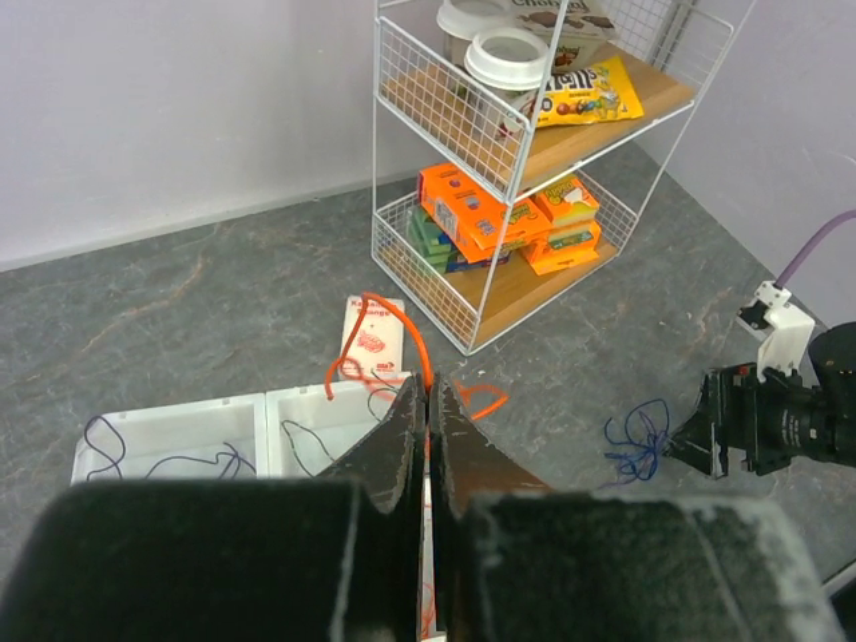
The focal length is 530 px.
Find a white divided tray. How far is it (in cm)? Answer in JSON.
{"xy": [165, 435], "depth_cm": 49.8}
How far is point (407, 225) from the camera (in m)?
0.680
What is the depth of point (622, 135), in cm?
51.8
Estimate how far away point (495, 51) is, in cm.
42.5
